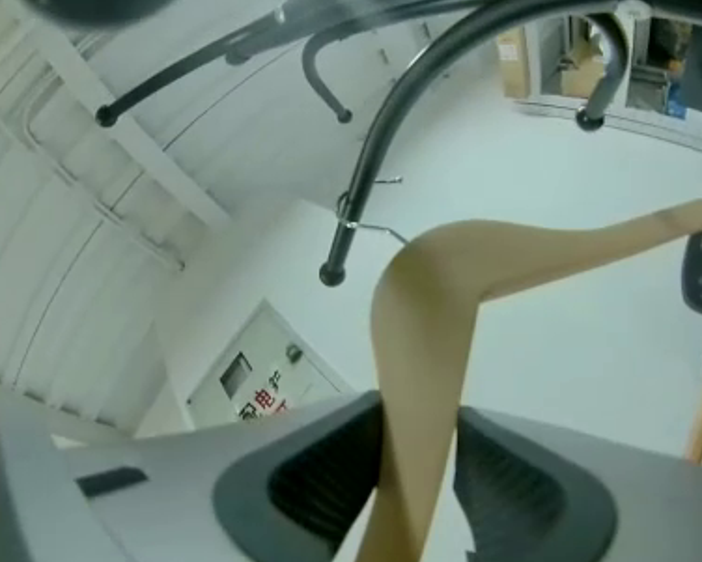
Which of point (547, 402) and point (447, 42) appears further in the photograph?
point (547, 402)

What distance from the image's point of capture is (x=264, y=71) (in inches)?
51.20

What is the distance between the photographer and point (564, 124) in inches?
38.84

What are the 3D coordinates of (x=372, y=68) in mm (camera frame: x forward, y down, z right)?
(1638, -1454, 83)

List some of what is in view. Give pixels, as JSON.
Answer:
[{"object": "hanger", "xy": [435, 340]}]

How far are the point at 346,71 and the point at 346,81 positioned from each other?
0.199 ft

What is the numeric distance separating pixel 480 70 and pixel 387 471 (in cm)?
244.4

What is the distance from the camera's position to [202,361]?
1.02m

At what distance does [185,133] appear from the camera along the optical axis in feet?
4.07

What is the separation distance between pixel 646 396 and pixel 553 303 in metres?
0.28

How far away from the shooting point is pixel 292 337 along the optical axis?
854 millimetres

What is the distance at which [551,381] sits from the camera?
1.500 ft

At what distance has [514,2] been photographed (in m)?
0.07

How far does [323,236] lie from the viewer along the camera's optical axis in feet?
3.36

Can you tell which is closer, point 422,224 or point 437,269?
point 437,269

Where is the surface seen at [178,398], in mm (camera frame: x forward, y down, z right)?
(1003, 441, -660)

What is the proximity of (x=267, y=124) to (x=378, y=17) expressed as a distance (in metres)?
1.58

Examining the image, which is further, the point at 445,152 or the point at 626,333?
the point at 445,152
